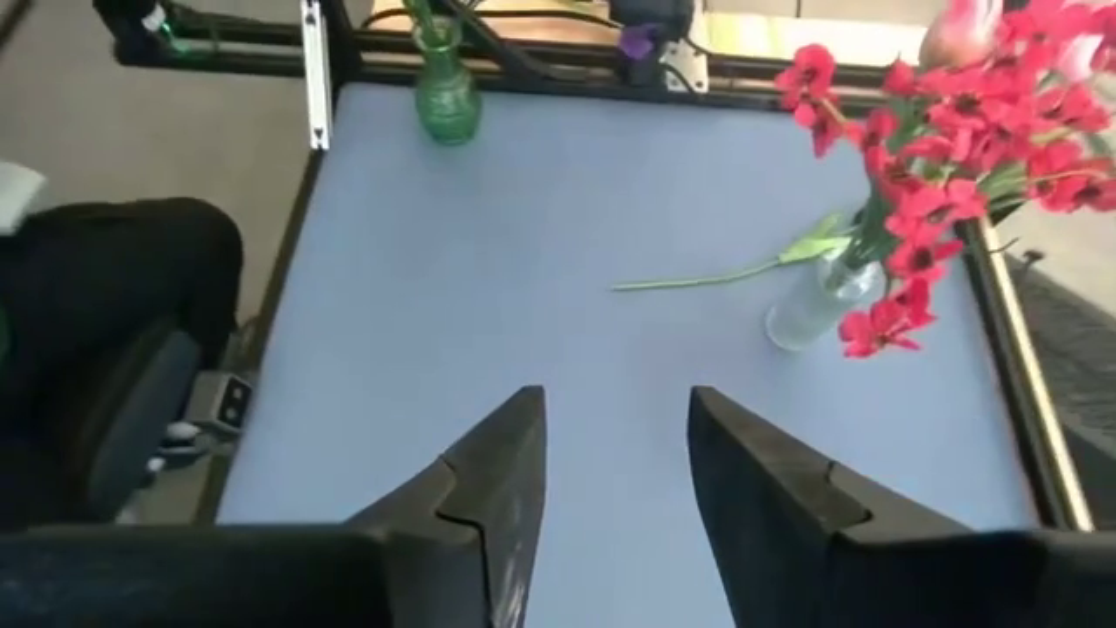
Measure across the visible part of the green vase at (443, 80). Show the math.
Actual size ≈ 6.3 cm
Edge pixels: (415, 89), (472, 73)
Size in pixels = sqrt((472 - 415)^2 + (89 - 73)^2) = 59 px
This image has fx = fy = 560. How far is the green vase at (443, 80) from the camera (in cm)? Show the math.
Depth = focal length * actual size / size in pixels = 560 * 6.3 / 59 = 59.8 cm
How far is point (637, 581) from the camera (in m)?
0.47
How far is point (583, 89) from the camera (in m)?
0.69
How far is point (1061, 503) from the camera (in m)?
0.50
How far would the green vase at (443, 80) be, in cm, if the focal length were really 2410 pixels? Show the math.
Depth = focal length * actual size / size in pixels = 2410 * 6.3 / 59 = 257.3 cm
